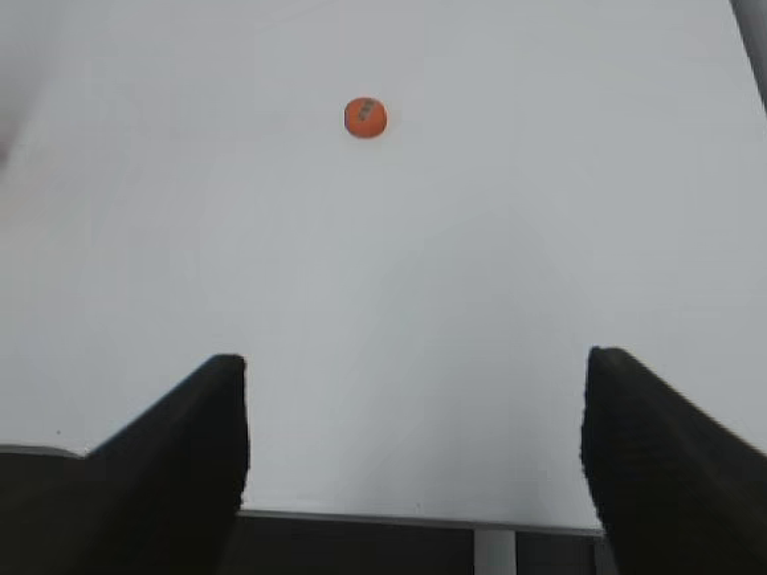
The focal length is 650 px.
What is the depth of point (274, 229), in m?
0.41
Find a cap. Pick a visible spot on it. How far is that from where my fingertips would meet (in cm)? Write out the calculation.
Where the fingertips would meet: pixel (420, 402), depth ≈ 12.1 cm
Cap: pixel (364, 115), depth ≈ 44.7 cm
Forward = object depth - fingertip depth = 44.7 - 12.1 = 32.6 cm
Right of the fingertips ≈ -4.2 cm
Down from the fingertips ≈ -12.9 cm
Distance = √(forward² + right² + down²) = √(32.6² + (-4.2)² + (-12.9)²) = 35.3 cm
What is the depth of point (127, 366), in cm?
35.9
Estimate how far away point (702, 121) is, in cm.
47.9
